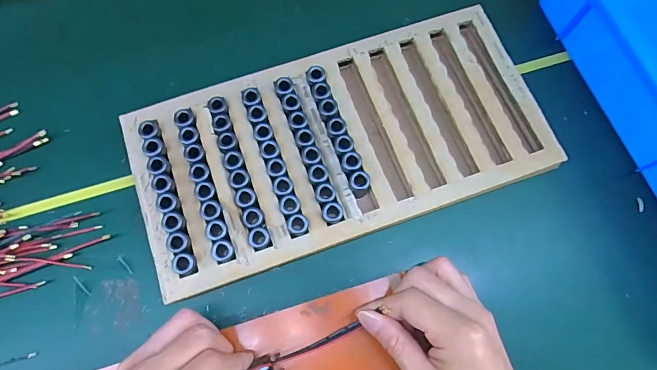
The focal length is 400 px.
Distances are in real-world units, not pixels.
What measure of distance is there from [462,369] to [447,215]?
138 millimetres

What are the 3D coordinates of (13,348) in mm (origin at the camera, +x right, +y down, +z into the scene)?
(-257, 133, 320)

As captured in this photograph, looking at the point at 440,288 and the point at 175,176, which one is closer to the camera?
the point at 440,288

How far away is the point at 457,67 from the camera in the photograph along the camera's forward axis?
1.282ft

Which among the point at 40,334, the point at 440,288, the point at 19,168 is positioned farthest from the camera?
the point at 19,168

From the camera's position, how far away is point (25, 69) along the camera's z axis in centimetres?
38.4

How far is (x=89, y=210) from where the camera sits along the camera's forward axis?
35.8cm

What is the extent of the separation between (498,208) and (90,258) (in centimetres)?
36.3

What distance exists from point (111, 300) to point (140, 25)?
28.0 cm

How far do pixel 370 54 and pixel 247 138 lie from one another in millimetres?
141

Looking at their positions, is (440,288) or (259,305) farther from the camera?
(259,305)

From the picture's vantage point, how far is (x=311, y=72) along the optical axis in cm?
36.7

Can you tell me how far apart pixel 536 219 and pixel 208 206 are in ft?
0.963

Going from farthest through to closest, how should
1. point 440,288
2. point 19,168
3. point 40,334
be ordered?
point 19,168 > point 40,334 > point 440,288

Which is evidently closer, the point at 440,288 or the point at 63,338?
the point at 440,288

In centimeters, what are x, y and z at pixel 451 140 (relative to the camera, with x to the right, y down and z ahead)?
(11.4, -4.2, 37.6)

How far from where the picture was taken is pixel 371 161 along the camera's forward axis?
13.90 inches

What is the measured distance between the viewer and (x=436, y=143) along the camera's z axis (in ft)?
1.175

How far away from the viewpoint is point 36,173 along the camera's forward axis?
1.194ft

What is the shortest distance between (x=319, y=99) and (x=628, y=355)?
0.354 metres

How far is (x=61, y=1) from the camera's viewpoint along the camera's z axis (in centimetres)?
39.8

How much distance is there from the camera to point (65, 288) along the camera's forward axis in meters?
0.336

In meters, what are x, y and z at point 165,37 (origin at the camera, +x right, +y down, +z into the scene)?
(-0.174, -0.158, 0.425)
